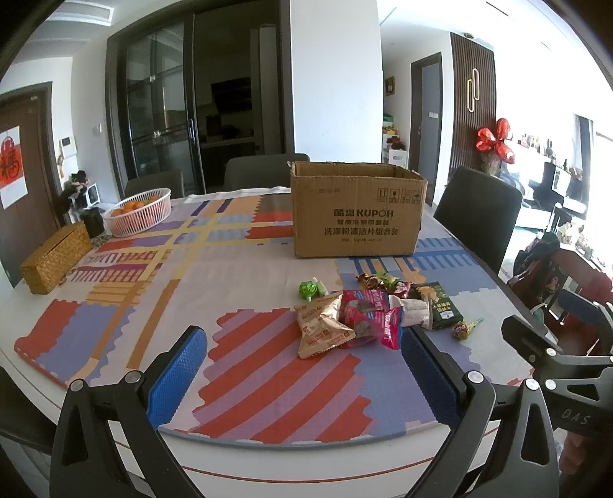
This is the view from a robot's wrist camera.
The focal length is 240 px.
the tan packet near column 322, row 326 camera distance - 0.26 m
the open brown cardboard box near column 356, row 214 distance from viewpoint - 0.38 m
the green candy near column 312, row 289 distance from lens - 0.33 m
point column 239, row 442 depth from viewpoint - 0.17 m
